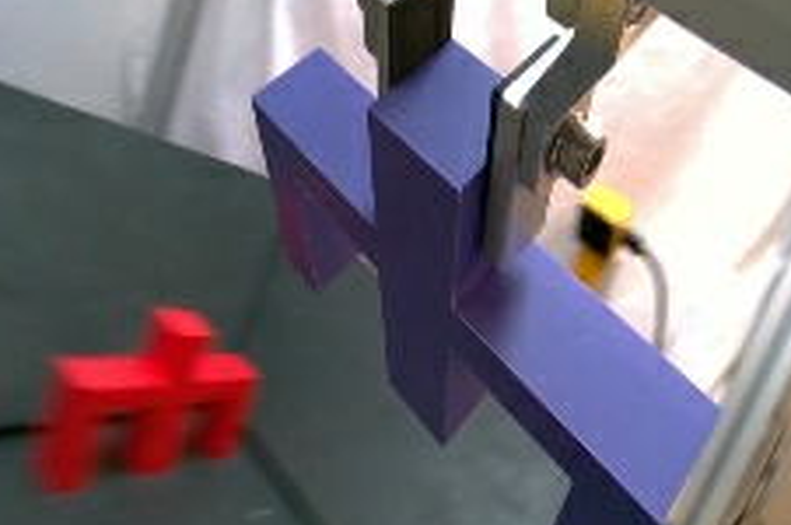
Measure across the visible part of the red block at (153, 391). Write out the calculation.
Actual size ≈ 16.2 cm
Endpoints: (46, 414), (255, 370)
Size in pixels = sqrt((255 - 46)^2 + (414 - 370)^2) = 214 px
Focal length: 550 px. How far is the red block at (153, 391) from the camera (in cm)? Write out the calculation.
Distance = focal length * actual size / size in pixels = 550 * 16.2 / 214 = 41.6 cm
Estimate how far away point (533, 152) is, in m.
0.110
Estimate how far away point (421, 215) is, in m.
0.134
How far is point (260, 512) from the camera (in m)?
0.479
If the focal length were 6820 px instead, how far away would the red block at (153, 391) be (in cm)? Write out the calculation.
Distance = focal length * actual size / size in pixels = 6820 * 16.2 / 214 = 516.3 cm
